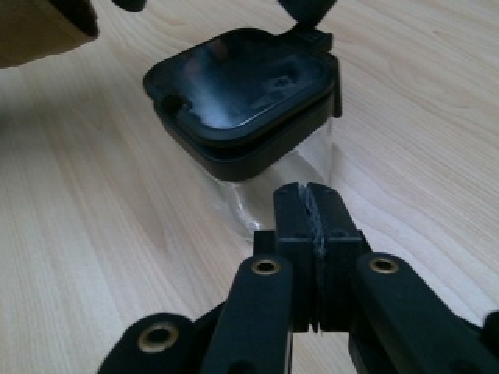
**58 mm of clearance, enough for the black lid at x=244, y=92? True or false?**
False

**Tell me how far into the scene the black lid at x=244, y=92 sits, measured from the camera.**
Roughly 153 mm

